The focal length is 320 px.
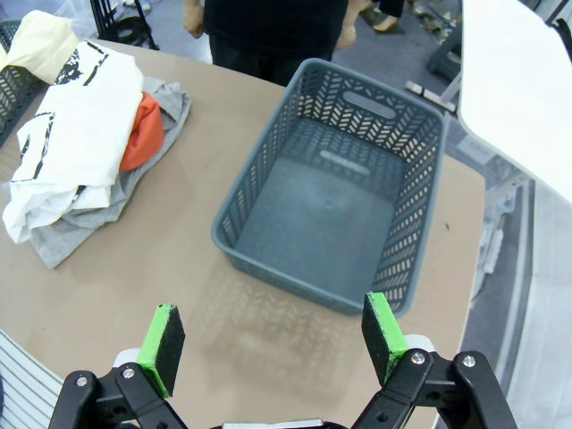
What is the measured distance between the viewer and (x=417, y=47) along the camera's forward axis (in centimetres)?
196.4

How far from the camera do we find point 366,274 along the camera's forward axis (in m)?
0.448

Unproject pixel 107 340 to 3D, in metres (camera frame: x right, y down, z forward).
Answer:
(-0.246, 0.164, 0.379)

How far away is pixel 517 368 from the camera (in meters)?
1.212

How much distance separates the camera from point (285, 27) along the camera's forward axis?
2.018ft

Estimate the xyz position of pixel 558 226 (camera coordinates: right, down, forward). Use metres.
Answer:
(1.493, 0.025, 1.330)

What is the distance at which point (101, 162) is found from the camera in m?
0.372

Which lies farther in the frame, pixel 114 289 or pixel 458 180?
pixel 458 180

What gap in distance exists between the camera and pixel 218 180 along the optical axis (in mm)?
477

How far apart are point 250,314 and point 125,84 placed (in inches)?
14.38

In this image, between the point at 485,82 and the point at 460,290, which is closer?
the point at 460,290

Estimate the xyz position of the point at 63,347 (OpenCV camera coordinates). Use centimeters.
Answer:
(-32.0, 18.1, 36.5)

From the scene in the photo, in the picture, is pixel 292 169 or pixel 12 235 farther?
pixel 292 169

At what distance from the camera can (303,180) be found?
0.488 m

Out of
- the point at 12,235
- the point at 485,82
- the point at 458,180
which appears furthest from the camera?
the point at 485,82

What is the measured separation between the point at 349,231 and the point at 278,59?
0.493 m

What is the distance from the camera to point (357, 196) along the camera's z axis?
19.23 inches

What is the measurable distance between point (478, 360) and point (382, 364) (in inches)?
1.32

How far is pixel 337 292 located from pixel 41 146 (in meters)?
0.461

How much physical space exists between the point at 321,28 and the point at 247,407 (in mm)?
726

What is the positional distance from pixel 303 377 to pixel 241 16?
69.6cm

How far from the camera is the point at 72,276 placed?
1.316ft

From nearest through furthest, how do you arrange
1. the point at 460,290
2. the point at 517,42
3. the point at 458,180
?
1. the point at 460,290
2. the point at 458,180
3. the point at 517,42
